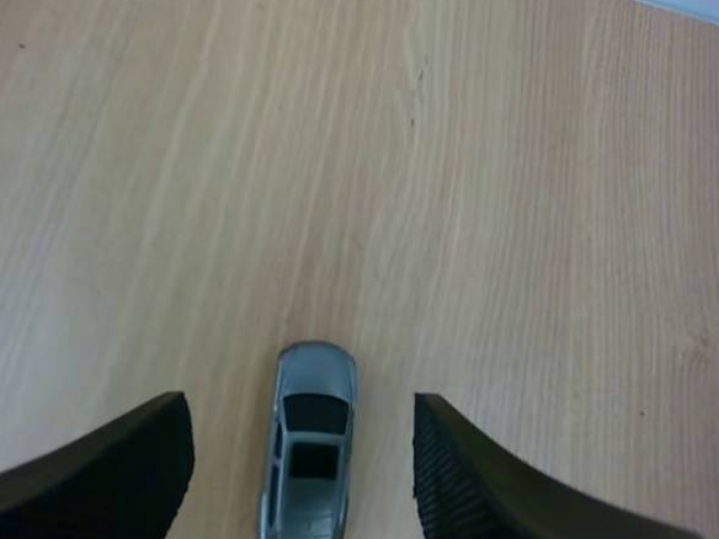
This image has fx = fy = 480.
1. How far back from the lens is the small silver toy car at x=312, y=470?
13.8 cm
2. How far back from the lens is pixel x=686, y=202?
21.1 cm
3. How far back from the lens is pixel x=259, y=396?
16.2 cm
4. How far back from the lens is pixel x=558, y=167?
20.4 cm
